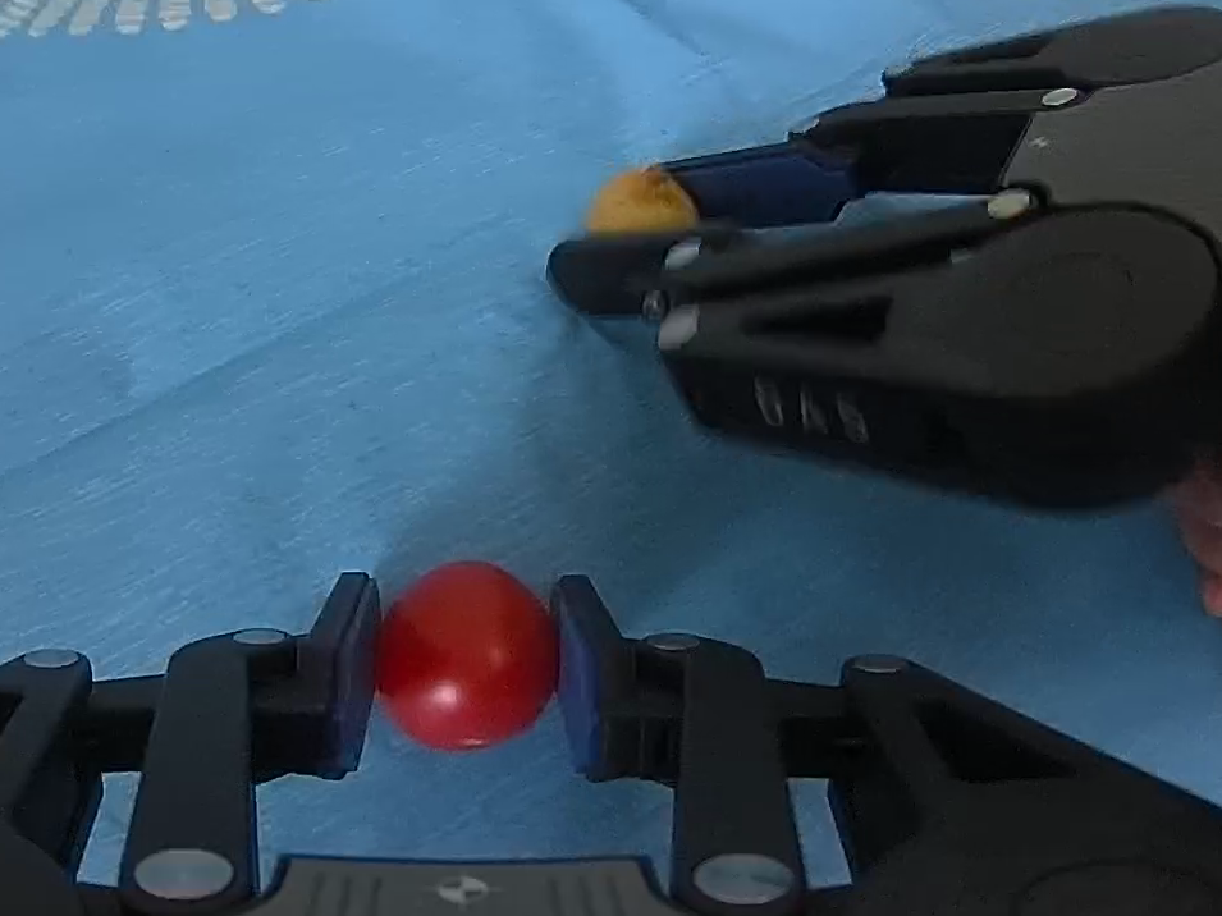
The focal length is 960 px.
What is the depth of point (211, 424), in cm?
18.6
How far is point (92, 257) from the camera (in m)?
0.212
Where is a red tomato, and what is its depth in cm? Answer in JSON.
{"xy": [465, 653], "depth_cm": 13.2}
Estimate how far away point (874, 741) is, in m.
0.080
